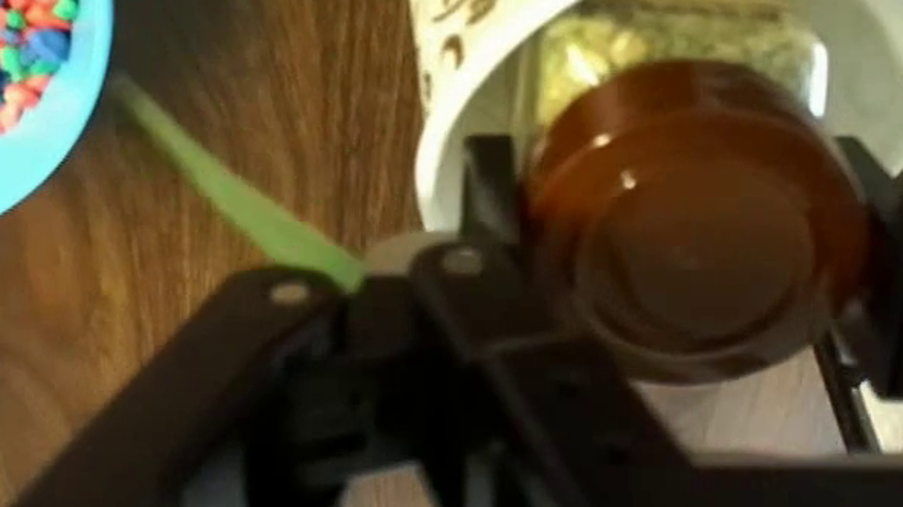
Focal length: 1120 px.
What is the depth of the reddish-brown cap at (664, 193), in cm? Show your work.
Real size ≈ 4.3 cm
Edges: (573, 101), (811, 340)
Size in the image = √((811 − 573)² + (340 − 101)²) = 337 px
Distance = focal length × real size ÷ size in the image = 1120 × 4.3 ÷ 337 = 14.3 cm
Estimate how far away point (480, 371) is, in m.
0.098
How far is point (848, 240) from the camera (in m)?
0.141
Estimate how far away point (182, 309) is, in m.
0.377
